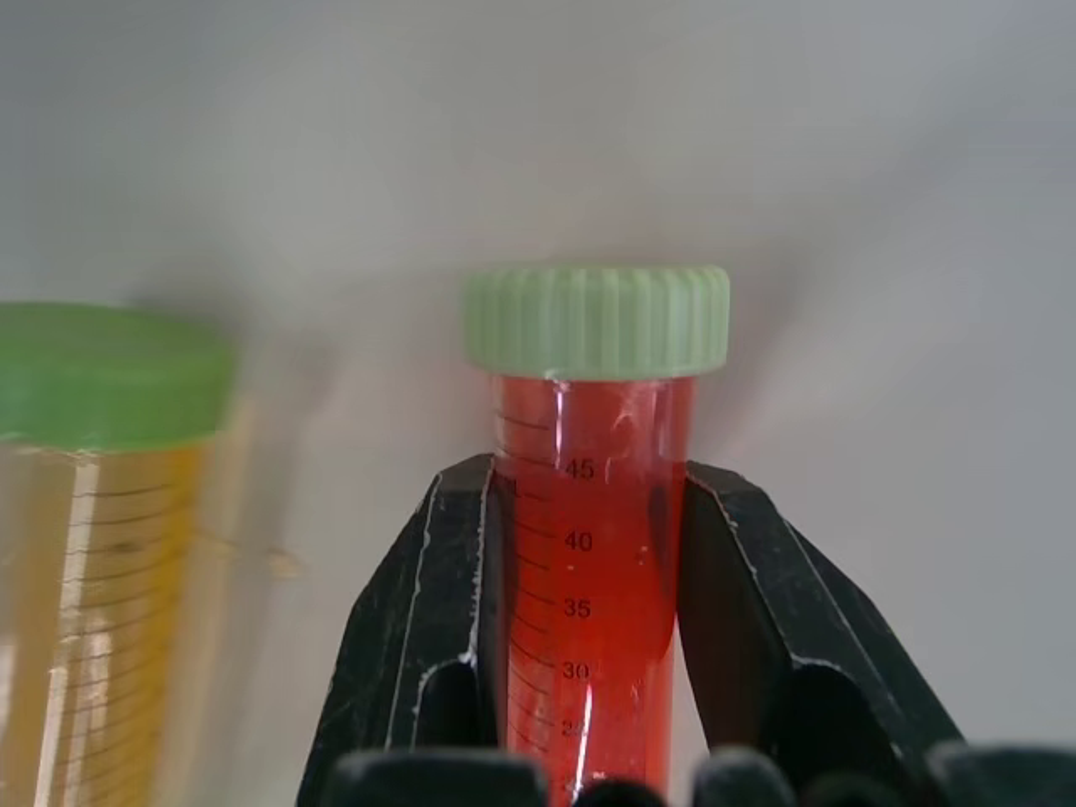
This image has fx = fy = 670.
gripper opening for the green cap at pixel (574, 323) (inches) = 0.5
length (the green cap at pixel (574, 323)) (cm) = 3.3
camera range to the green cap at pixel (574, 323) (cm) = 7.7
